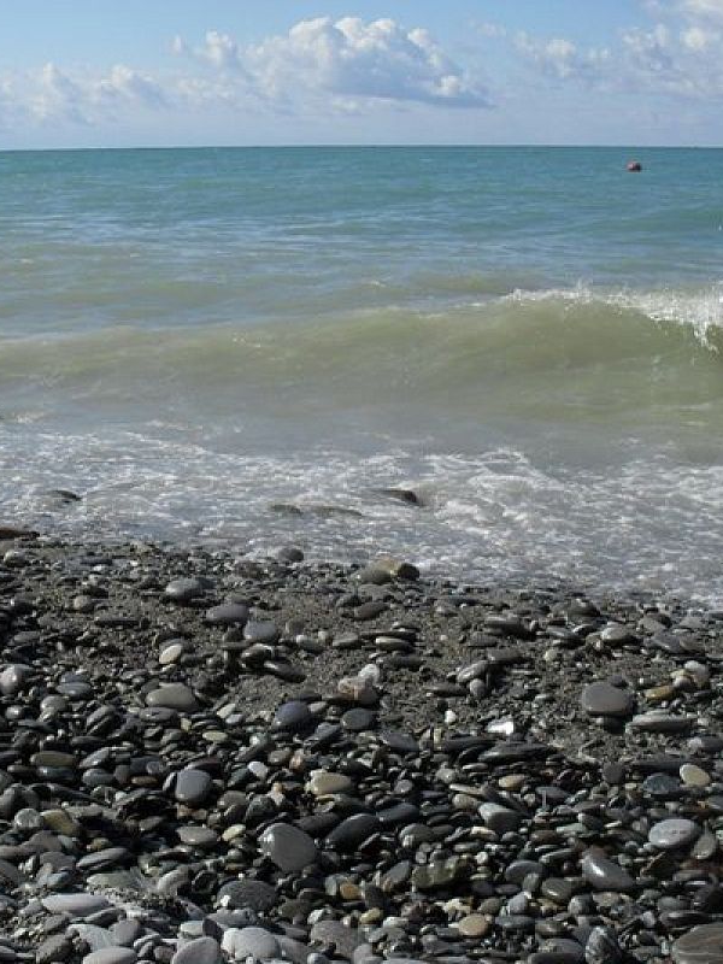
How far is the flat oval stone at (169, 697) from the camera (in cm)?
494.5
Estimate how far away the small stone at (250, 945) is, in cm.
332.8
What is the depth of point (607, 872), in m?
3.789
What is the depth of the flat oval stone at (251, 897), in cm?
372.7
